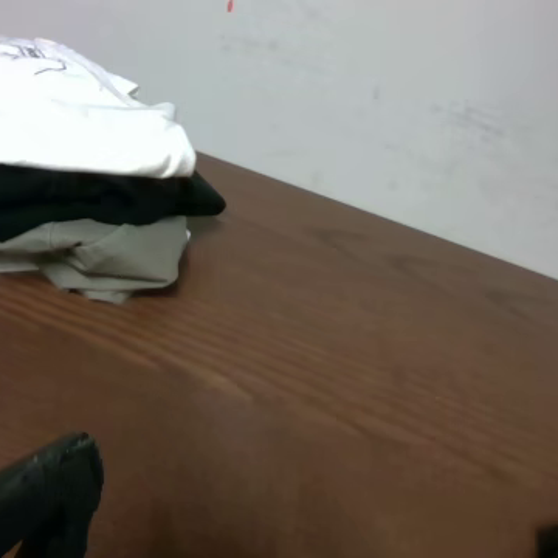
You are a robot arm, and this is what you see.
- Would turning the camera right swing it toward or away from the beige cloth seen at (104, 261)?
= away from
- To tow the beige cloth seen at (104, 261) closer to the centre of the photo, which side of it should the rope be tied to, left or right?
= right
